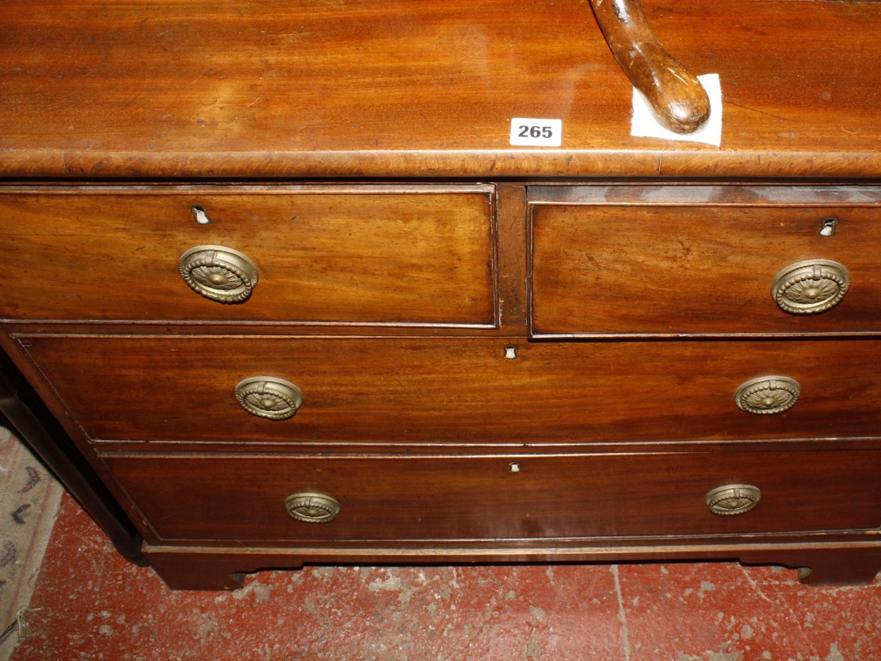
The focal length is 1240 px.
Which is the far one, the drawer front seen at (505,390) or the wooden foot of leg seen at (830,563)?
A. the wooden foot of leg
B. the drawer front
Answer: A. the wooden foot of leg
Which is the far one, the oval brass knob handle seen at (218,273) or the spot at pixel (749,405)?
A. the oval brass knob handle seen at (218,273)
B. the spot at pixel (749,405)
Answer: B. the spot at pixel (749,405)
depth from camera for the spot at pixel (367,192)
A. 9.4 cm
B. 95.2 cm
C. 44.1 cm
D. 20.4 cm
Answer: B. 95.2 cm
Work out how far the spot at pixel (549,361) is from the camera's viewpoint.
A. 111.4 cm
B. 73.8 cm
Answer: A. 111.4 cm
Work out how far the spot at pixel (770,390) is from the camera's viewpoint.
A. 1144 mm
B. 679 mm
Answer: A. 1144 mm
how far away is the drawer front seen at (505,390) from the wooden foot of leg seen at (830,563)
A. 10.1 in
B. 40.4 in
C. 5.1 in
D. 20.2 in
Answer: D. 20.2 in
